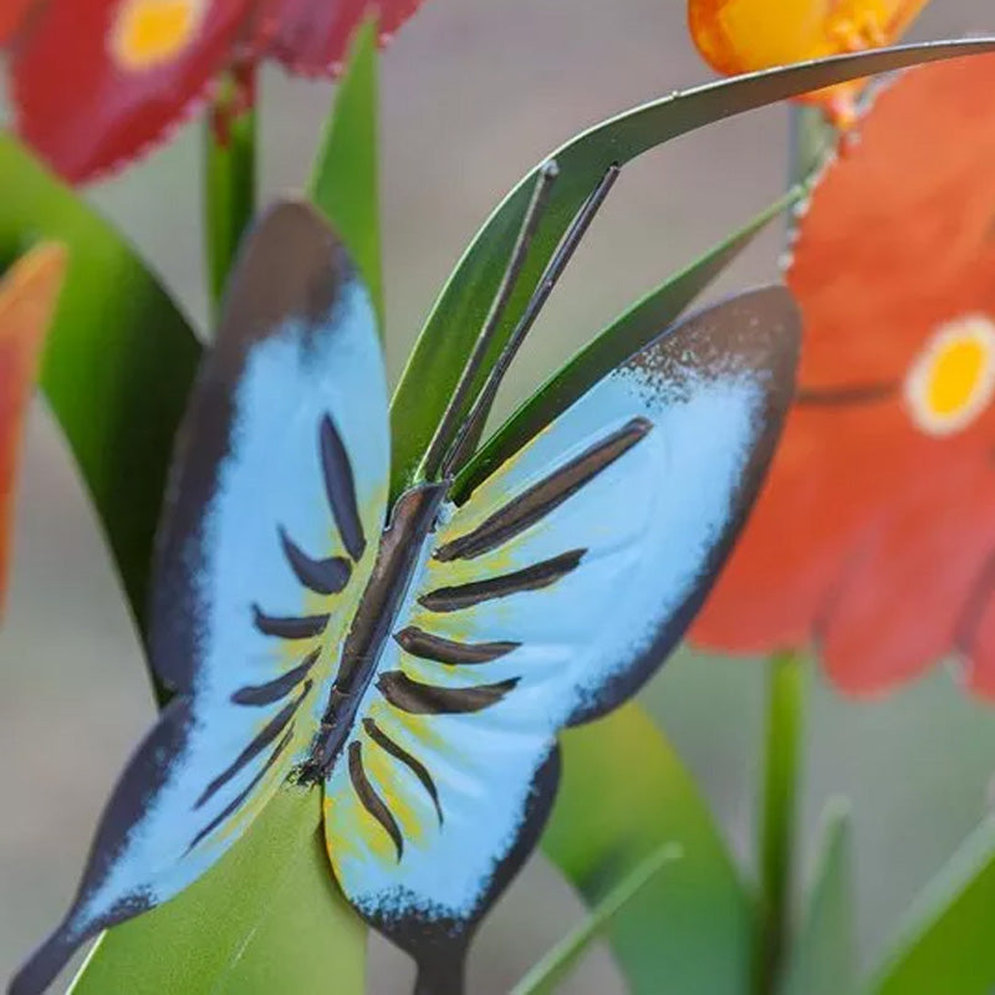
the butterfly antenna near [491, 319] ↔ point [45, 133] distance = 5 centimetres
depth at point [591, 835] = 29 centimetres
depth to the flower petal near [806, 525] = 29 centimetres
